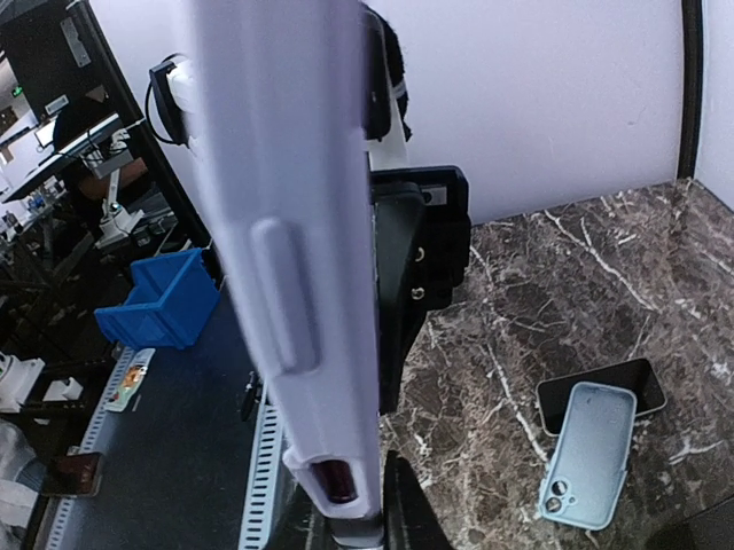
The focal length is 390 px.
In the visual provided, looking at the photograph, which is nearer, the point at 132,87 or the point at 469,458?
the point at 469,458

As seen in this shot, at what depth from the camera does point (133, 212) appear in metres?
1.202

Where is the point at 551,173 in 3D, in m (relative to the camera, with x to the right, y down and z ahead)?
(0.361, -0.191, 0.654)

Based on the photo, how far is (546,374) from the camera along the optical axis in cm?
41.5

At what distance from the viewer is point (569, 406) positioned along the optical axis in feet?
1.156

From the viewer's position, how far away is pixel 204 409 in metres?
0.526

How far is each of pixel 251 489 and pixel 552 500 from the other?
0.332m

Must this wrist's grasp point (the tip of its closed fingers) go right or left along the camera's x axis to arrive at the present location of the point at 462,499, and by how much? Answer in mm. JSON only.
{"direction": "right", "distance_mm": 106}

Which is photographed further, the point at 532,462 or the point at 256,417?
the point at 256,417

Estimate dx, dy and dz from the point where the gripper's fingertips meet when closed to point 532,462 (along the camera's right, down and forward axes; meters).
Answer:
(0.179, 0.138, 0.250)

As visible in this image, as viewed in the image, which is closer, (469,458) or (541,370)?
(469,458)

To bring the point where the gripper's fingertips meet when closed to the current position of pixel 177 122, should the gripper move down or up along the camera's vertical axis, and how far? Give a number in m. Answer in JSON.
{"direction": "up", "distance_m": 0.235}

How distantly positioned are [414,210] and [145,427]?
0.584 m

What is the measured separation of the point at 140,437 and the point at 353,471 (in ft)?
1.986

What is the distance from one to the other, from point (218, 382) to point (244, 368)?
0.048 m

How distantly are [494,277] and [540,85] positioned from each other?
1.106 feet

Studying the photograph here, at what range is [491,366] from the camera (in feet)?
1.475

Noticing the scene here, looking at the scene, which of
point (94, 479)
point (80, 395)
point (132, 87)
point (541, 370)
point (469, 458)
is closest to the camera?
point (469, 458)

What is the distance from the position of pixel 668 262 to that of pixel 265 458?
24.57 inches

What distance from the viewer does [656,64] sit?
1.636 feet

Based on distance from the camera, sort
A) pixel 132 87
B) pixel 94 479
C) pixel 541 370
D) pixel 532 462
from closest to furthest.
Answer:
pixel 532 462 < pixel 541 370 < pixel 94 479 < pixel 132 87

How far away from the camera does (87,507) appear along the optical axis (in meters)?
0.430

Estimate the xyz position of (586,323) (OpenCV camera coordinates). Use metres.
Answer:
(0.294, 0.061, 0.442)

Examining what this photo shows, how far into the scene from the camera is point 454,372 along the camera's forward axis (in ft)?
1.505

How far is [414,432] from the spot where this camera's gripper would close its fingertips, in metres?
0.351

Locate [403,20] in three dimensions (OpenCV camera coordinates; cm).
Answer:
(7.0, -38.4, 50.2)

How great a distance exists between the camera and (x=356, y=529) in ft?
0.227
